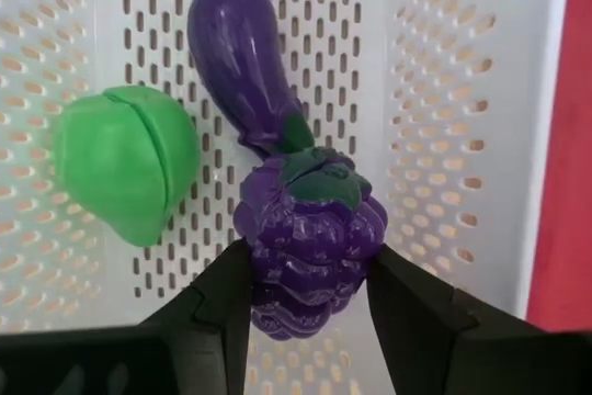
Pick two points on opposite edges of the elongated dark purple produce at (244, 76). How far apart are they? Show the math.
Physical span ≈ 2.6 cm
Edge pixels: (208, 87), (281, 65)
Span in the image = √((281 - 208)² + (87 - 65)²) = 76 px
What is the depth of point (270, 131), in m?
0.125
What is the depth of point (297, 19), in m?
0.140
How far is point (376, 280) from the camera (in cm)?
9.2
